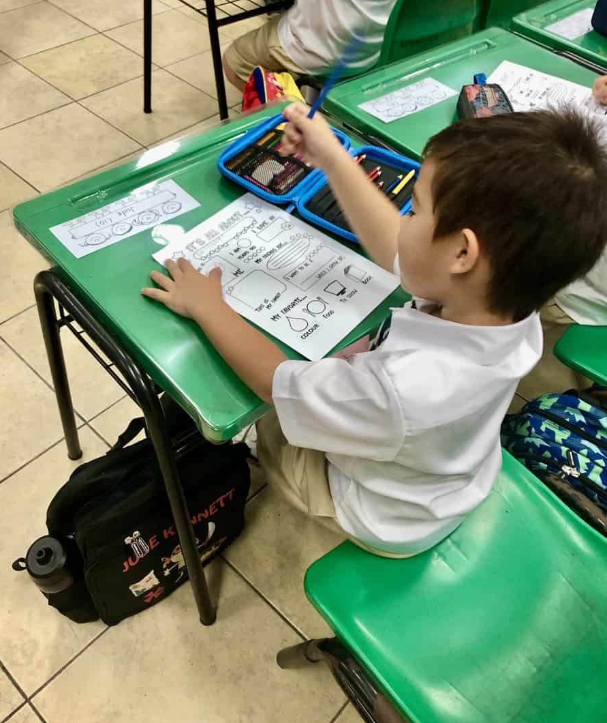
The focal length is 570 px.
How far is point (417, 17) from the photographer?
1455 millimetres

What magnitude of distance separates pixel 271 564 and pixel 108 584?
391 millimetres

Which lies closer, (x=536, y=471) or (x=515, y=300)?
(x=515, y=300)

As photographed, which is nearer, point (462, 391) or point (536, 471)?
point (462, 391)

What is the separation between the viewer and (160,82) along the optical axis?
2.60 meters

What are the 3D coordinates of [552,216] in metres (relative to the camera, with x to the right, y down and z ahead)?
(0.25, -0.15, 0.58)

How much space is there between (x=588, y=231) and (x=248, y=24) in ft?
9.97

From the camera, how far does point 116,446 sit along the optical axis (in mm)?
1119

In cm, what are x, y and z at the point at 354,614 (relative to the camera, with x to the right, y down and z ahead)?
(7, 34, 77)

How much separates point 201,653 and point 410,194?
981mm

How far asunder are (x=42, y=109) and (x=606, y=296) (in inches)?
90.6

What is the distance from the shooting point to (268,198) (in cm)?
94

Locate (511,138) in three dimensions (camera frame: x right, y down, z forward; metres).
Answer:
(0.22, -0.23, 0.60)

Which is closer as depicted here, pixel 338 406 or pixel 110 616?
pixel 338 406

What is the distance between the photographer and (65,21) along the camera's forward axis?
2.88 meters

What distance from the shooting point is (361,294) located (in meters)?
0.83

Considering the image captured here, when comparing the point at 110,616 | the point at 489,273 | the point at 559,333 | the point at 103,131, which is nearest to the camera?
the point at 489,273

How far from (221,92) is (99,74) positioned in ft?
2.58

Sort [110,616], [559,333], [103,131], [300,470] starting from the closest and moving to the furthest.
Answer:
[300,470] < [110,616] < [559,333] < [103,131]

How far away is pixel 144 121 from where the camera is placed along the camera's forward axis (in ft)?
7.84

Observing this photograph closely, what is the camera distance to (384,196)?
0.93 metres

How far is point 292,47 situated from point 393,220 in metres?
1.27

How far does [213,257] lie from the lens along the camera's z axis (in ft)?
2.81
